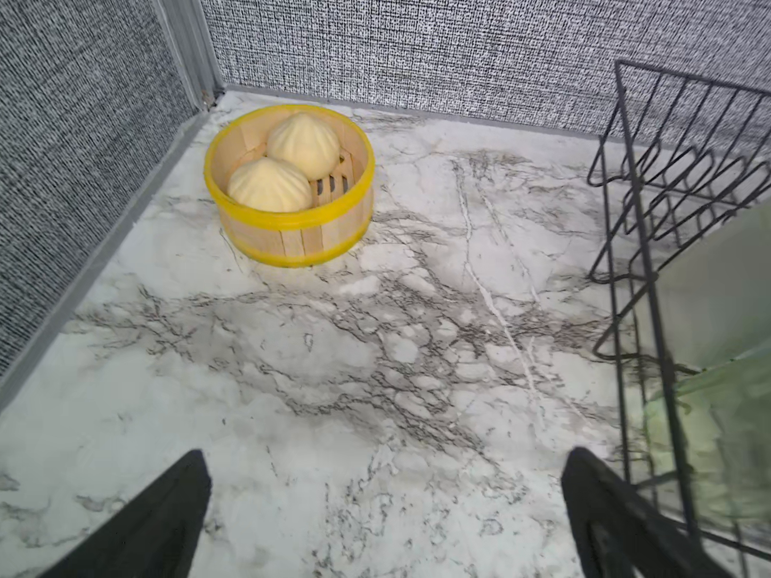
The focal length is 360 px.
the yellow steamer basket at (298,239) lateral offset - left by 7 centimetres
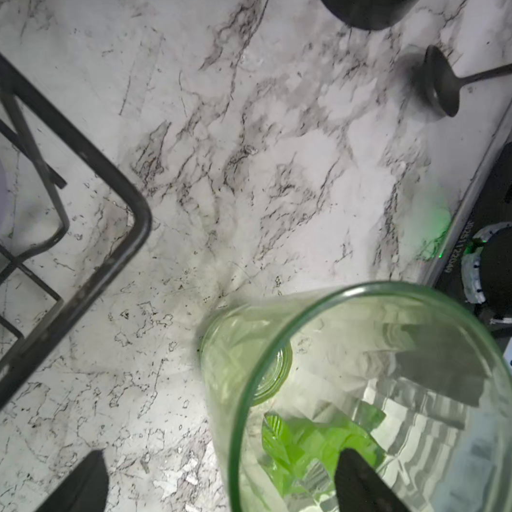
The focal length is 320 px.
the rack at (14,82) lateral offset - left by 5 centimetres
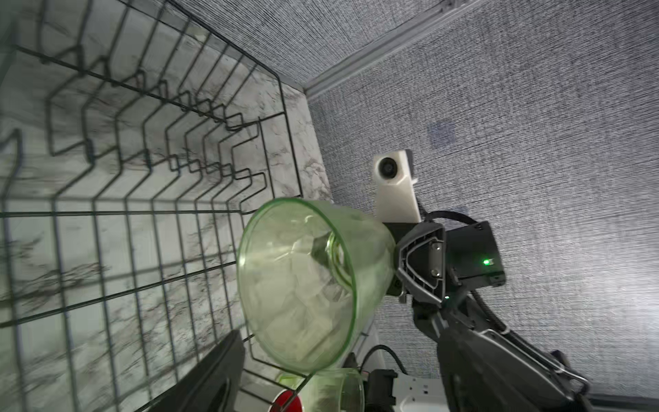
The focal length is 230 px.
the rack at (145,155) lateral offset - left by 25 centimetres
